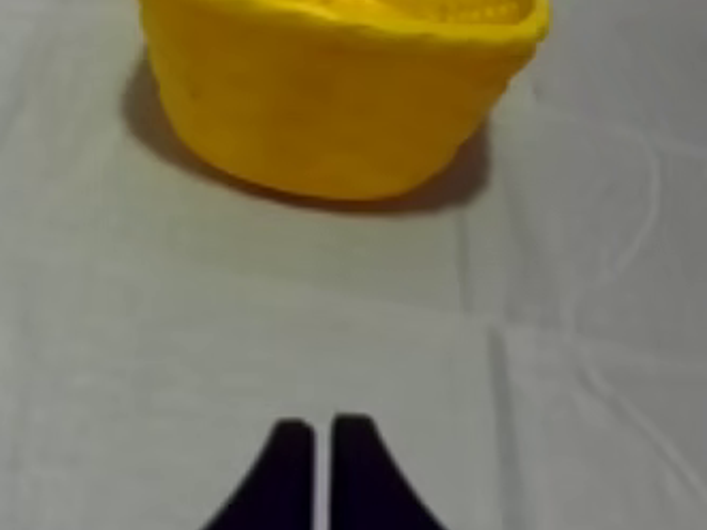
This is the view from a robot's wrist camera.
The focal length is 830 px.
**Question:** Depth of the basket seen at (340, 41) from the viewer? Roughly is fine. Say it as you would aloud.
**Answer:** Twenty-nine centimetres

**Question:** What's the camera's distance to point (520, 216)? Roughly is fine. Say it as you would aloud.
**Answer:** Forty centimetres

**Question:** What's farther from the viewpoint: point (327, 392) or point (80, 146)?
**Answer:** Point (80, 146)

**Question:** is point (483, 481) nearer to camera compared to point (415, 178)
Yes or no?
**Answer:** Yes

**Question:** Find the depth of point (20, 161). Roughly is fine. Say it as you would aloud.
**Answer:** Thirty-five centimetres

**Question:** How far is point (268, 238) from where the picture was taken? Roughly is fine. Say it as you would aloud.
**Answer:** Thirty-five centimetres

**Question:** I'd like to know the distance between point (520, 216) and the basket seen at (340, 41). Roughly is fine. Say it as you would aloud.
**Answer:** Fifteen centimetres

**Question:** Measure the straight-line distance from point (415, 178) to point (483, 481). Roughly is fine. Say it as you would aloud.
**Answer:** Fourteen centimetres

